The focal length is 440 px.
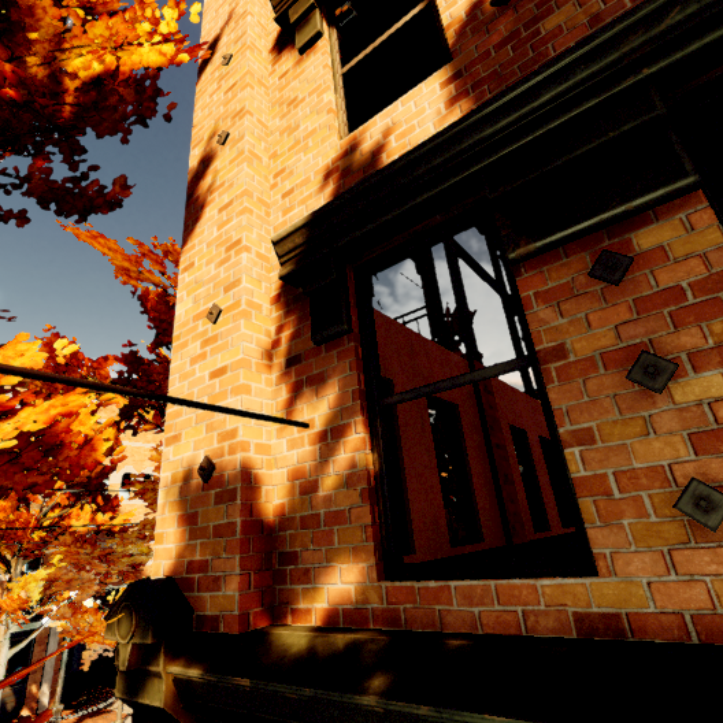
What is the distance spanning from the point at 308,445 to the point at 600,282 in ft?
5.97

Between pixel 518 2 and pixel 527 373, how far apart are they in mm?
10367

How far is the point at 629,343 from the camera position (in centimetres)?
182

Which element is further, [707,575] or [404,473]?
[404,473]

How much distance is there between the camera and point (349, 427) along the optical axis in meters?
2.59

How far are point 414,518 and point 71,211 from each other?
456 centimetres

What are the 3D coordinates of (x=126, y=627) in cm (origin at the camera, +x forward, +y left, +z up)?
(253, 133, -149)

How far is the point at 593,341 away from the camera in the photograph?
1.90 metres

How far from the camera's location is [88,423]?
2.94 meters

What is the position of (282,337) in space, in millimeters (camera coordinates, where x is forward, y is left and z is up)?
(3146, 574, 179)

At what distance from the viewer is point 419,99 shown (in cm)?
289

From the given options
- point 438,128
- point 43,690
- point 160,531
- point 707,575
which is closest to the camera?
point 707,575

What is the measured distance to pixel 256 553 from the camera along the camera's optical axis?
8.60 feet

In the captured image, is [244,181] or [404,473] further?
[404,473]

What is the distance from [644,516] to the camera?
1.67 meters

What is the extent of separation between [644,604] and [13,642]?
820 inches

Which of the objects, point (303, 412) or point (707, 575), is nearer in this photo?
point (707, 575)

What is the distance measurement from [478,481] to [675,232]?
522 centimetres

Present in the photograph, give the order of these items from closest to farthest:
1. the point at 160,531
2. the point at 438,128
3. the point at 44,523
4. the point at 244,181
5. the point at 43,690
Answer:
the point at 438,128 < the point at 160,531 < the point at 244,181 < the point at 44,523 < the point at 43,690

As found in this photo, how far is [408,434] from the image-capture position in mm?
5272

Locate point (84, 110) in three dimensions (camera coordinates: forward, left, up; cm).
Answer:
(331, 221, 200)

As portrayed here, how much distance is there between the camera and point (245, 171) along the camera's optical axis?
11.7 feet

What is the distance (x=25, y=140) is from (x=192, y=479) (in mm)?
2666
